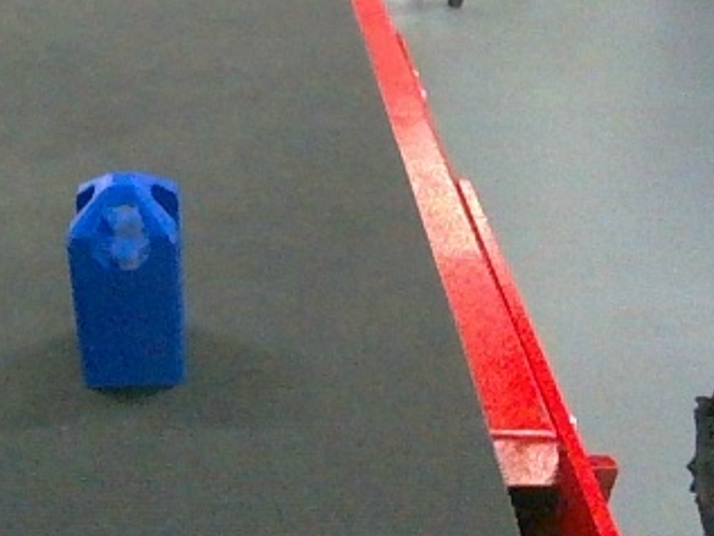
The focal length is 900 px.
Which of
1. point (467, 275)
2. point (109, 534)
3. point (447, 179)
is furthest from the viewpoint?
point (447, 179)

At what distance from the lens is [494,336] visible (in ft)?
1.51

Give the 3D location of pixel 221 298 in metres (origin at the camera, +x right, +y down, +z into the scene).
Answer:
(-0.071, 0.016, 0.466)

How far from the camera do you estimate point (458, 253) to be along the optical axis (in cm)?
52.5

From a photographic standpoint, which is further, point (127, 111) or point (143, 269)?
point (127, 111)

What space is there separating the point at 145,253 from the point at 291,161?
250 millimetres

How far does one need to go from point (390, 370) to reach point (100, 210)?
15.6 cm

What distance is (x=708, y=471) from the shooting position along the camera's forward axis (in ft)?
0.35

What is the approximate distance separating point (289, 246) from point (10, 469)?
0.20m

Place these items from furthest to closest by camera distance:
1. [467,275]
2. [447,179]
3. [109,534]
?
[447,179]
[467,275]
[109,534]

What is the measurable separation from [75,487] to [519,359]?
8.35 inches

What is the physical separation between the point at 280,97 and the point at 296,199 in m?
0.16

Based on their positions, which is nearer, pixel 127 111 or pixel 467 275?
pixel 467 275

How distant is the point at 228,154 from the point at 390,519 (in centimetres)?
31.3

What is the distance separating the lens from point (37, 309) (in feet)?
1.46

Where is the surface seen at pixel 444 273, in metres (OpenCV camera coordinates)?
(0.046, 0.002, 0.506)

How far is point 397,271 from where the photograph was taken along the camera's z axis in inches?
19.68

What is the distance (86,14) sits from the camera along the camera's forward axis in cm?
82.0

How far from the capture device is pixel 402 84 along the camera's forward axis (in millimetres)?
724

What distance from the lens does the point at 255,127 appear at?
64.1 cm

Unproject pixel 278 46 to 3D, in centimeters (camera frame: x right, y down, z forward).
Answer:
(-7.0, -19.5, 77.9)

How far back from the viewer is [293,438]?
0.39 meters
